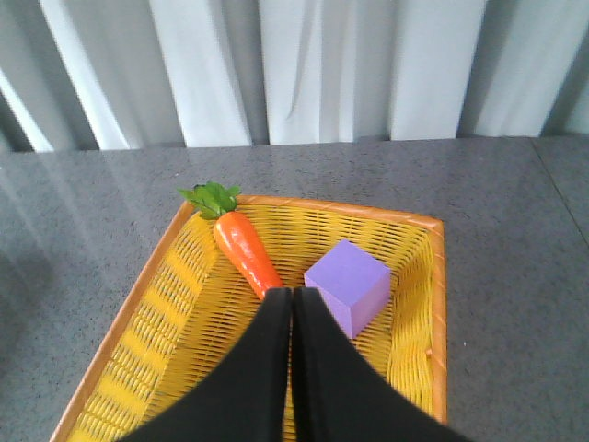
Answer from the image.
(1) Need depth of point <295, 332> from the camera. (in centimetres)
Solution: 9.0 cm.
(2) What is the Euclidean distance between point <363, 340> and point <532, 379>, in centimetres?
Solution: roughly 15.7 cm
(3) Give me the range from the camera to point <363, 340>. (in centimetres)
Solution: Estimated at 45.5 cm.
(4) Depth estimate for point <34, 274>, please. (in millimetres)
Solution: 554 mm, roughly.
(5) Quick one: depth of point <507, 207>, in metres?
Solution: Depth: 0.576 m.
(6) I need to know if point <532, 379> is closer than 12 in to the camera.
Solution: no
